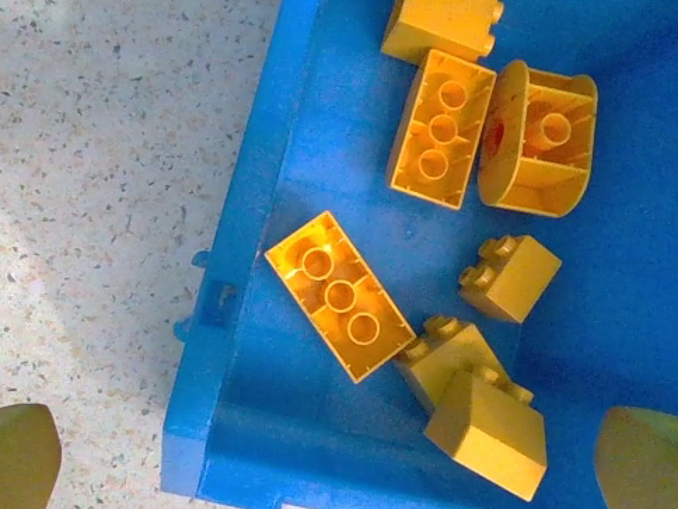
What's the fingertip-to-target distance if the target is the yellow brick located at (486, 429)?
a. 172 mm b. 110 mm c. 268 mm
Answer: b. 110 mm
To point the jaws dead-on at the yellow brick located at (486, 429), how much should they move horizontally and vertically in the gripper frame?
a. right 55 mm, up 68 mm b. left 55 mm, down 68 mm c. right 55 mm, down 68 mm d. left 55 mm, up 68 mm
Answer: c. right 55 mm, down 68 mm
